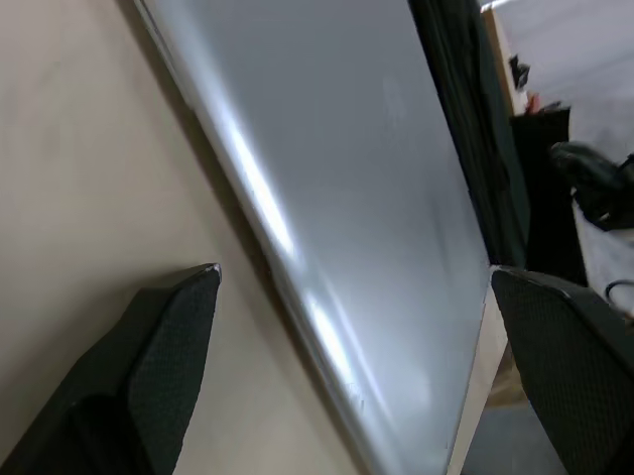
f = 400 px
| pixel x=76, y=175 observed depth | 80 millimetres |
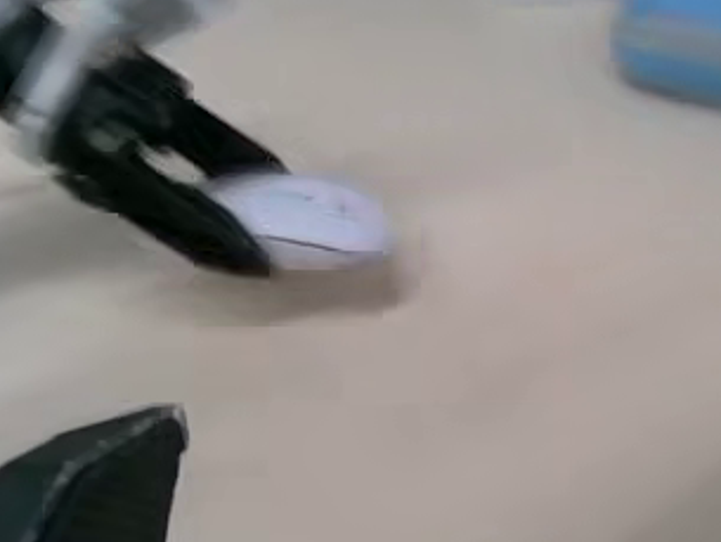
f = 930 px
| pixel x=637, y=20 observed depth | 549 millimetres |
